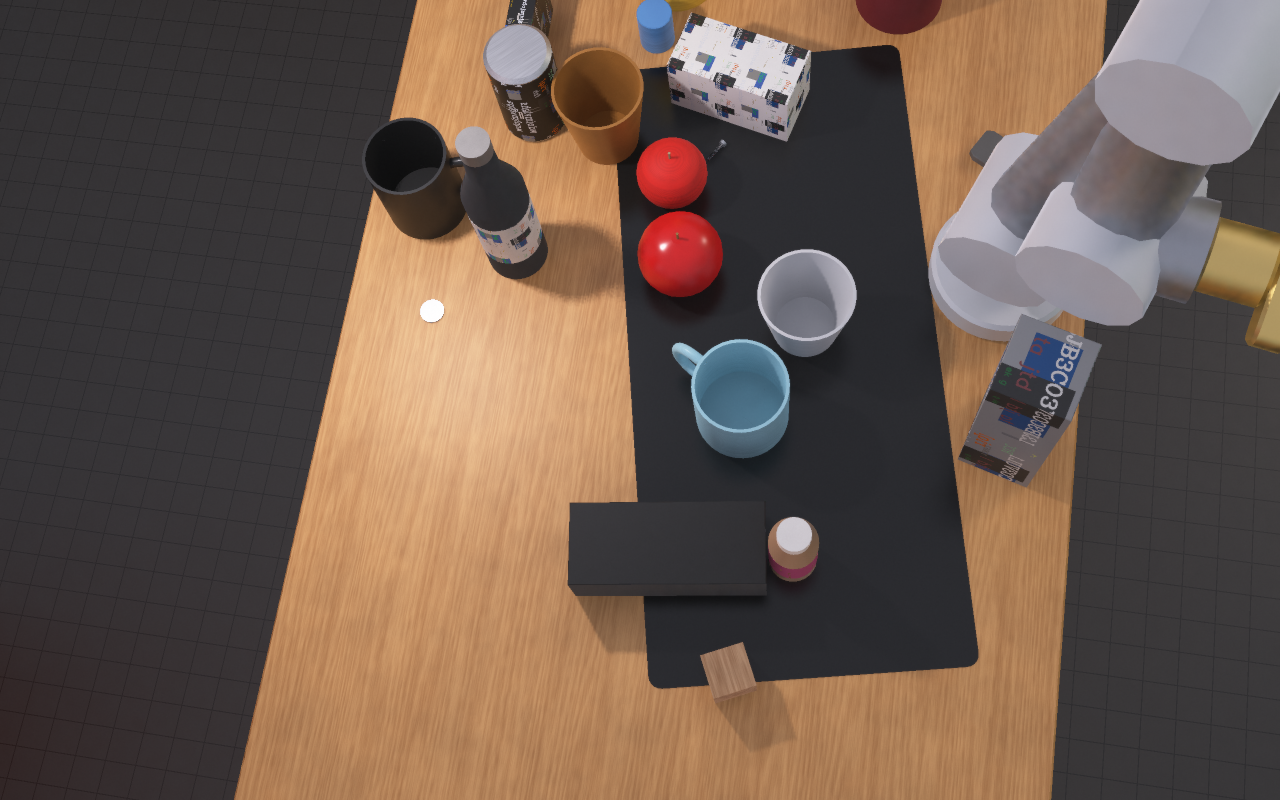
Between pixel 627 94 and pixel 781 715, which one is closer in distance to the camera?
pixel 781 715

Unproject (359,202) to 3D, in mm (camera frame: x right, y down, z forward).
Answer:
(-433, -305, 2227)

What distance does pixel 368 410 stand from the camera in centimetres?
140.3

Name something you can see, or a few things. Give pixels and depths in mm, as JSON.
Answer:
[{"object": "coin", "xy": [432, 311], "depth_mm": 1427}, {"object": "bottle", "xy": [793, 549], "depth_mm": 1224}]

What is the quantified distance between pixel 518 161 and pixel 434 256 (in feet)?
0.430

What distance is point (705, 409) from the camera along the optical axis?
4.490 feet

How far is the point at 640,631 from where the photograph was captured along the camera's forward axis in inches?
51.76

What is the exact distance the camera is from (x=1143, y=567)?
1955mm

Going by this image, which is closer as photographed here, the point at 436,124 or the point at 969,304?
the point at 969,304

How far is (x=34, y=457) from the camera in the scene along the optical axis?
2146 millimetres

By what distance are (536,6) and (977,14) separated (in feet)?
1.476

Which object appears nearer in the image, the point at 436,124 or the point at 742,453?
the point at 742,453

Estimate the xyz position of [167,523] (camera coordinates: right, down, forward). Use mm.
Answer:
(-686, 179, 2096)

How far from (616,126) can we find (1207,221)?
55.1 centimetres

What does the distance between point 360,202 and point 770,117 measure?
0.985 metres

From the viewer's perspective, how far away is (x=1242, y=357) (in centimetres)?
203.1

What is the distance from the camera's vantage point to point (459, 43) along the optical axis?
1519 millimetres

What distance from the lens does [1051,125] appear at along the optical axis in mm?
1104
